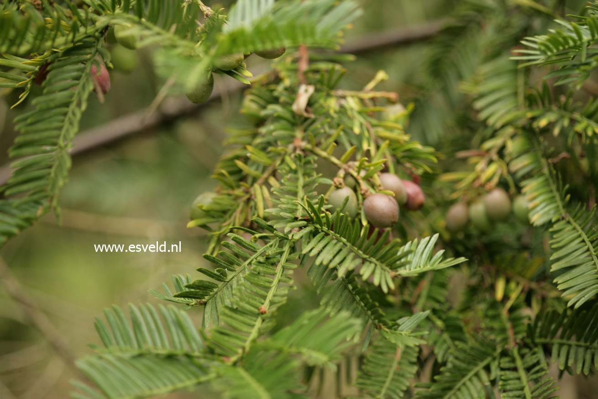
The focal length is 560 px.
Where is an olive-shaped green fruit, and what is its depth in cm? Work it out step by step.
Position in the image: (381, 210)
Opposite edges: (365, 198), (397, 221)
Span in the image = sqrt((397 - 365)**2 + (221 - 198)**2) = 39 px
Physical span ~ 1.9 cm
Depth = focal length * physical span / span in the image = 560 * 1.9 / 39 = 27.3 cm
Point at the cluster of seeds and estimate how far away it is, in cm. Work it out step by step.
Position in the image: (380, 201)
Opposite edges: (328, 202), (425, 198)
Span in the image = sqrt((425 - 328)**2 + (202 - 198)**2) = 97 px
Physical span ~ 4.9 cm
Depth = focal length * physical span / span in the image = 560 * 4.9 / 97 = 28.3 cm
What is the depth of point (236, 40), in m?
0.212
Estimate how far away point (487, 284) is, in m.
0.366
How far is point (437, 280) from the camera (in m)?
0.349
